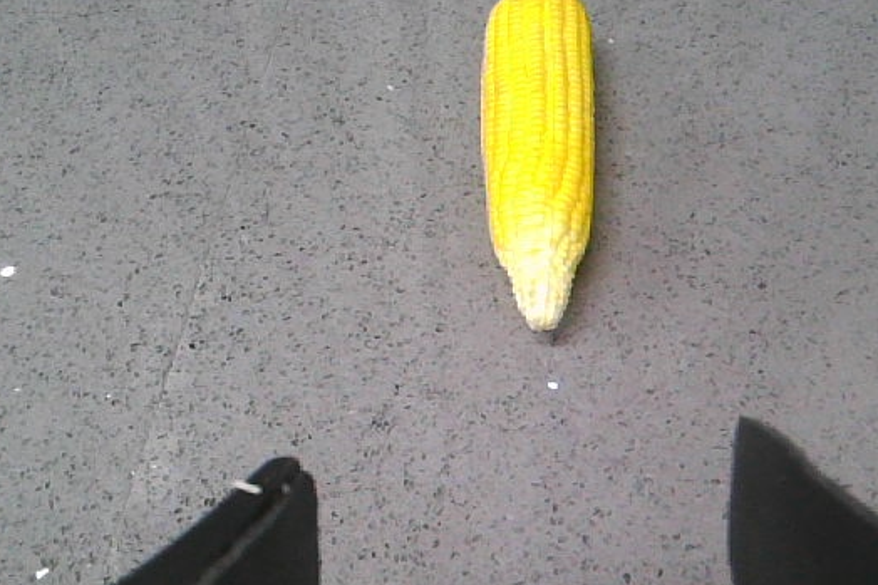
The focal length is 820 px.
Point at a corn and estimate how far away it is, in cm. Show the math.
Location: (538, 138)
Edge pixels: (483, 155), (592, 155)
Apparent span = 592 - 483 = 109 px
Real span ≈ 4.5 cm
Depth = focal length × real span / apparent span = 820 × 4.5 / 109 = 33.9 cm
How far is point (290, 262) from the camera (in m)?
0.352
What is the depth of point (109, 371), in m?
0.319
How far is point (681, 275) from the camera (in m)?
0.353
